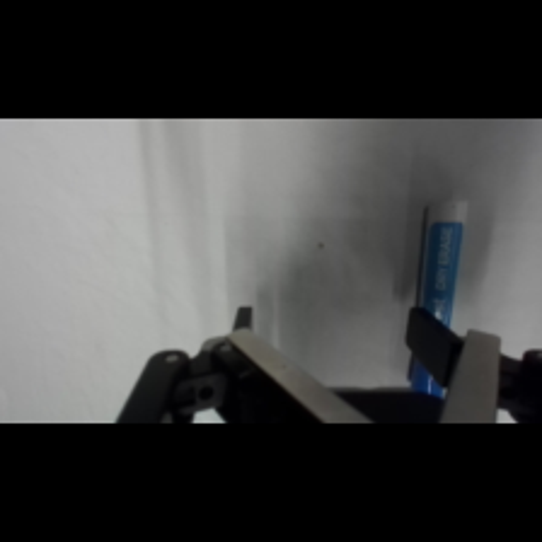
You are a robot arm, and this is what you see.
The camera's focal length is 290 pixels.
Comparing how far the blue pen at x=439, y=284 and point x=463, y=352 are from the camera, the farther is the blue pen at x=439, y=284.
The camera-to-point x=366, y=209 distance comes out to 0.178 m.
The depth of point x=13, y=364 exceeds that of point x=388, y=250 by 0.107 m.
